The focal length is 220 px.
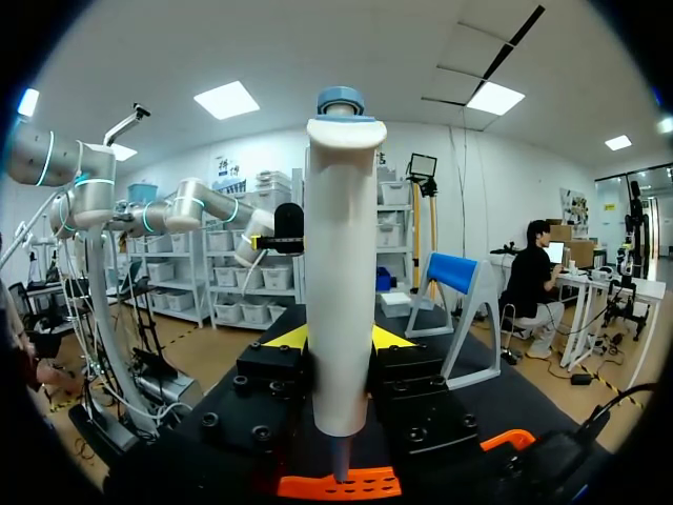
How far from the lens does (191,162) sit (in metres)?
2.80

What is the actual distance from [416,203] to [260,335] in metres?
2.19

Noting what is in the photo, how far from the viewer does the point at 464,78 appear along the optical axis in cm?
149.3

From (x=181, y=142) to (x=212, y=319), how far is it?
8.777ft

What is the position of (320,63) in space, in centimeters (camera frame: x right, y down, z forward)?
(-18.7, -163.6, 149.6)

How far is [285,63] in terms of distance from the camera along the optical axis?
56.97 inches

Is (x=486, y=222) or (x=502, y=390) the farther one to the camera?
(x=486, y=222)

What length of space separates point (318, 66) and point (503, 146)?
2.92 metres

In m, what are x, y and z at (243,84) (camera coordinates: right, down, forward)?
(-0.981, -1.619, 1.638)

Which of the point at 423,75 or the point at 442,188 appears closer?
the point at 423,75

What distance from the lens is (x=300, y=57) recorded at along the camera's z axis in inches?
54.54

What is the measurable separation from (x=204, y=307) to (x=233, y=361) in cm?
121.9

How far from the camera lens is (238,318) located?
2.31 metres

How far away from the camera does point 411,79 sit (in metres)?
1.69

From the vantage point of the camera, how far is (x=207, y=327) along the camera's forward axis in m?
2.33

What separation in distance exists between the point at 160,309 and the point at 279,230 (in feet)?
10.99

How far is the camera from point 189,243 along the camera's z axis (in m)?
2.25

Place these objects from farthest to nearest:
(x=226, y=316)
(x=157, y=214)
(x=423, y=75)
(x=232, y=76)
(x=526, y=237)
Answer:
(x=526, y=237)
(x=226, y=316)
(x=423, y=75)
(x=232, y=76)
(x=157, y=214)

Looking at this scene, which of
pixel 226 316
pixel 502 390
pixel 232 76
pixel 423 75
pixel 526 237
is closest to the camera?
pixel 502 390

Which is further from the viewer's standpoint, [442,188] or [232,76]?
[442,188]

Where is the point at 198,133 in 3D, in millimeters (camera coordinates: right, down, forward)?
(-2035, -1605, 2384)

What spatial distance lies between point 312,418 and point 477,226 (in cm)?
304.6

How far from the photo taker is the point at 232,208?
0.80 m
